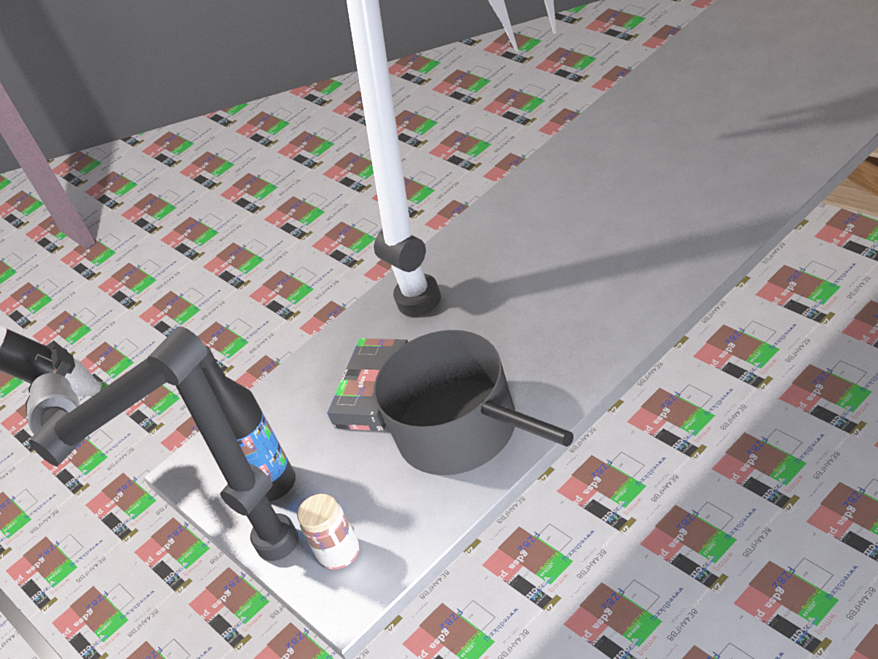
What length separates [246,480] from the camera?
5.852ft

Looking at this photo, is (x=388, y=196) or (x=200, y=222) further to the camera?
(x=200, y=222)

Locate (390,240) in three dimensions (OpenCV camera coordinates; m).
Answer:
(-0.081, -0.148, 2.100)

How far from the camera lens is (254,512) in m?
1.828

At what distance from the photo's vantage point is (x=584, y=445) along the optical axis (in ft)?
9.230

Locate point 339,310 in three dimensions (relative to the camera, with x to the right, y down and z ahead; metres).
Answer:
(-0.266, -0.050, 3.359)

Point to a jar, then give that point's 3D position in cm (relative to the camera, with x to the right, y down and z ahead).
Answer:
[328, 531], at (-15.7, 28.6, 178.7)

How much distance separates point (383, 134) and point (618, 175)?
0.537 metres

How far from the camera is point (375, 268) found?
3444 mm

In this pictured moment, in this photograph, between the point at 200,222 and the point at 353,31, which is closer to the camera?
the point at 353,31

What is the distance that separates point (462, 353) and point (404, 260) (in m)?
0.205

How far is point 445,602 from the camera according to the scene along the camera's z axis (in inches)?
102.92

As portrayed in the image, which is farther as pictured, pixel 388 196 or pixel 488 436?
pixel 388 196

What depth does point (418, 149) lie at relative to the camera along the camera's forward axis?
3.790 meters

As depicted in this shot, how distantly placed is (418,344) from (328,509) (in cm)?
32.7

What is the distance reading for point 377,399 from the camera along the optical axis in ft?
6.277

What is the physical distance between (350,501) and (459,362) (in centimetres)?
28.3

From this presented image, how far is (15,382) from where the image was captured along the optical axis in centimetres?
350.5
